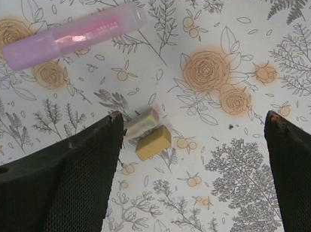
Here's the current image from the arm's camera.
Q1. find the forward offset of the fat pink marker seen at (75, 36) from the fingertips along the gripper's pointing direction
[A] 10.1 cm
[B] 21.9 cm
[C] 47.7 cm
[D] 103.9 cm
A1. [A]

Q2. What is the lateral distance, with direction, from the gripper tips to the tiny yellowish-brown block seen at (153, 142)?
[A] left by 3.8 cm
[B] right by 3.8 cm
A2. [A]

Q3. so is the fat pink marker seen at (75, 36) left of the tool tip or what
[A] No
[B] Yes
A3. [B]

Q4. How far must I push the gripper forward so the fingertips line up with the tiny yellowish-brown block seen at (153, 142)?
[A] 4.8 cm
[B] 17.5 cm
[C] 7.4 cm
[D] 11.4 cm
A4. [A]

